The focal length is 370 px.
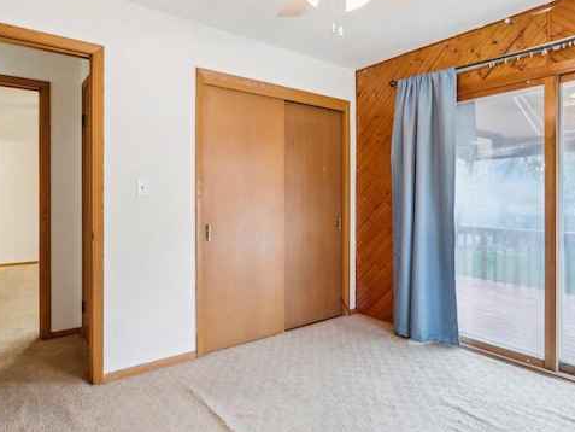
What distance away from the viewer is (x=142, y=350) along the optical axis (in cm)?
252

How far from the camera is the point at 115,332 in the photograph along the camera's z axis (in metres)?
2.40

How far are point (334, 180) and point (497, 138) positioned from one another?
1.42m

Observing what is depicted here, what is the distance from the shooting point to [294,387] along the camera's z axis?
234 cm

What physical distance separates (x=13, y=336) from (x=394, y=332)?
3217 millimetres

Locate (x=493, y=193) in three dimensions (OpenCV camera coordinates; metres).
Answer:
(1.56, -0.17, 2.88)

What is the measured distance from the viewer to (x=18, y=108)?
205 inches

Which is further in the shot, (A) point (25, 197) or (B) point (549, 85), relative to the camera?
(A) point (25, 197)

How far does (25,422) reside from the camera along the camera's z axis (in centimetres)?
192

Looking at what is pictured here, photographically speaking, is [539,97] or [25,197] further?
[25,197]

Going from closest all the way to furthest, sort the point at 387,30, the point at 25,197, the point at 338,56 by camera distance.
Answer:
the point at 387,30, the point at 338,56, the point at 25,197

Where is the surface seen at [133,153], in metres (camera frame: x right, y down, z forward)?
(-1.03, -0.42, 2.43)

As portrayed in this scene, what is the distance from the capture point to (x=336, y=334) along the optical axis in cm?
326

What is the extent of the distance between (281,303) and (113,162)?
5.95ft

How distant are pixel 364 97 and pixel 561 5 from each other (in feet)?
5.34

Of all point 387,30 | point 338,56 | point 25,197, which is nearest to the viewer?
point 387,30

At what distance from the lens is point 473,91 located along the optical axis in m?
2.89

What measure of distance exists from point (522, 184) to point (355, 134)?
5.13 feet

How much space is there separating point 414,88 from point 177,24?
6.34ft

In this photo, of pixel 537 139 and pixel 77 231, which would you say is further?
pixel 77 231

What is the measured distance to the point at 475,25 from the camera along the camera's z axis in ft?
9.11

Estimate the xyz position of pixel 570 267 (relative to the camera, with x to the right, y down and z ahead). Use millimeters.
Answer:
(1871, 334, 2550)

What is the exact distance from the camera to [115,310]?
2400 millimetres
